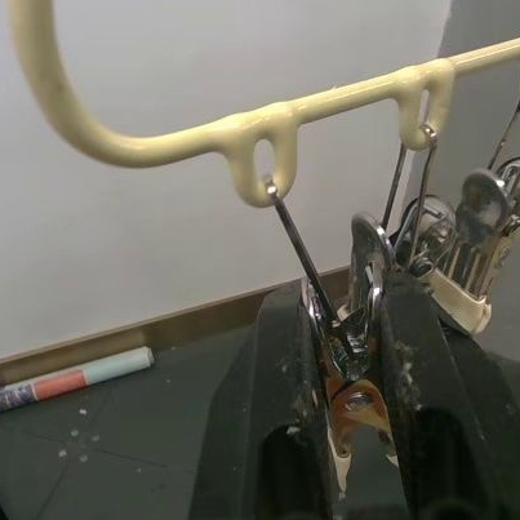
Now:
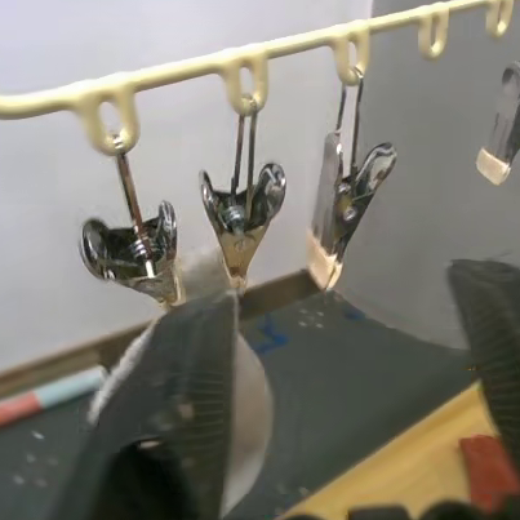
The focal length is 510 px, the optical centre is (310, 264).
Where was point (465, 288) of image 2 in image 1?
on the gripper
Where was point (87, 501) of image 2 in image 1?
on the gripper
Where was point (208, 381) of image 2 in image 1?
on the gripper
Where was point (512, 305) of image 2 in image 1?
on the gripper
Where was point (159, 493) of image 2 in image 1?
on the gripper
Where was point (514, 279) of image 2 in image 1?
on the gripper
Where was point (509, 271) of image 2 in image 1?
on the gripper
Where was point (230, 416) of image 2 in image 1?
on the gripper
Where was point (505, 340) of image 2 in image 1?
on the gripper
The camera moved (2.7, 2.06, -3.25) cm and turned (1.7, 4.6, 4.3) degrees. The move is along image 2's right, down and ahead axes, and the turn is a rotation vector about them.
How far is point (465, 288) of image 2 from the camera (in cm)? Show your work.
In image 1: it moves with the camera, so can't triangulate
Depth ≈ 9.6 cm
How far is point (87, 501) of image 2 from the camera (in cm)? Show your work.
In image 1: it moves with the camera, so can't triangulate
Depth ≈ 6.9 cm
